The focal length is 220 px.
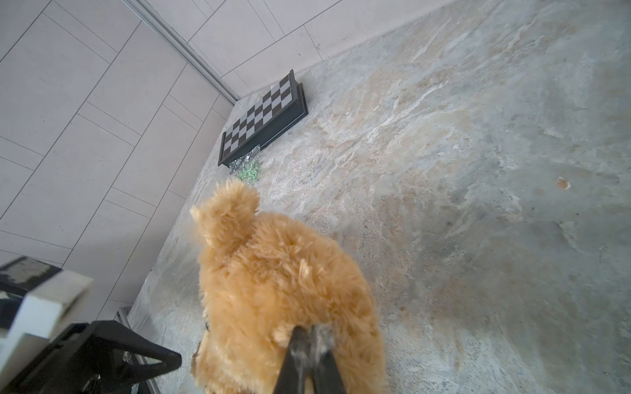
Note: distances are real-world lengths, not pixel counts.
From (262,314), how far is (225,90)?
34.08 inches

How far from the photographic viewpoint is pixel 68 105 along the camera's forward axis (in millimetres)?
549

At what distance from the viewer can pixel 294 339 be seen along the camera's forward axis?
86mm

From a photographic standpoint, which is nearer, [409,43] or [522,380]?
[522,380]

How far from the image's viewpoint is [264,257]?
11.3cm

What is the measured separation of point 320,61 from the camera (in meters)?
0.548

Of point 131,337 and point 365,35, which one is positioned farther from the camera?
point 365,35

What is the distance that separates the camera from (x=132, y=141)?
0.641m

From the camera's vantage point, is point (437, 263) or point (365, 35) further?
point (365, 35)

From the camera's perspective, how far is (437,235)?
0.755ft

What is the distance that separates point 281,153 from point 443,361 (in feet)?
1.322

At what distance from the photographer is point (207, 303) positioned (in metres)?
0.121

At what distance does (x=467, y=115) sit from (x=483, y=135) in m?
0.036

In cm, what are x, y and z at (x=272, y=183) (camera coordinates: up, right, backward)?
(5.2, -6.4, -44.6)

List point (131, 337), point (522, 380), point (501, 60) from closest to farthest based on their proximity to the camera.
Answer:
point (522, 380) < point (131, 337) < point (501, 60)

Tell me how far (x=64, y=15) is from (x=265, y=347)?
2.813ft

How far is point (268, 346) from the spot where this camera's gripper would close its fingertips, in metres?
0.014

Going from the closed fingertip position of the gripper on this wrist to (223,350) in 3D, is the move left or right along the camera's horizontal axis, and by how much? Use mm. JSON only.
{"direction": "left", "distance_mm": 39}

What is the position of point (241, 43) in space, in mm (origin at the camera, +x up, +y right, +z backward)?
(432, -171, -608)

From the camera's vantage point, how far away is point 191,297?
0.456 m

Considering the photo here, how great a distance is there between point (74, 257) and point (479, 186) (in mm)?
865

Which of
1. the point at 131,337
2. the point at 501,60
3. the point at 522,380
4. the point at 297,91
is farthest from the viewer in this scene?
the point at 297,91

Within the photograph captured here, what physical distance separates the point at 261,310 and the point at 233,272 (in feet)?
0.084

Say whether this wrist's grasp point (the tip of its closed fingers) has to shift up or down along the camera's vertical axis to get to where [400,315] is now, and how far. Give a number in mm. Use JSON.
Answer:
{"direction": "down", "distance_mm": 46}

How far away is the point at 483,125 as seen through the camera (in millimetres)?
246

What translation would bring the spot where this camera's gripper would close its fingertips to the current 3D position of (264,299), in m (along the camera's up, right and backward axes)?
(0.013, -0.017, -0.008)

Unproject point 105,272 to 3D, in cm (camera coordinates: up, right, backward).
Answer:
(-15.7, -55.8, -62.3)
